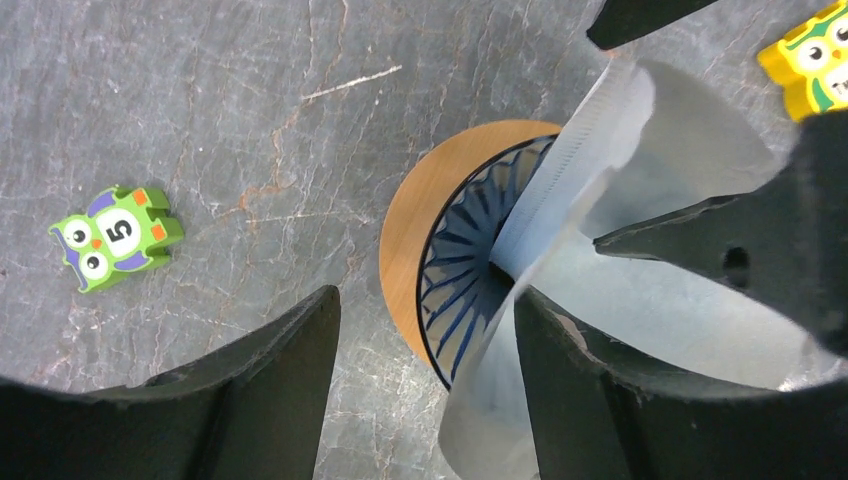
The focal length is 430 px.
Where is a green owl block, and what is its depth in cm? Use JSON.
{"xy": [116, 239], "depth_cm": 27.1}
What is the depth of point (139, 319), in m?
0.291
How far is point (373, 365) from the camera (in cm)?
28.6
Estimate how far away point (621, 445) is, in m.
0.066
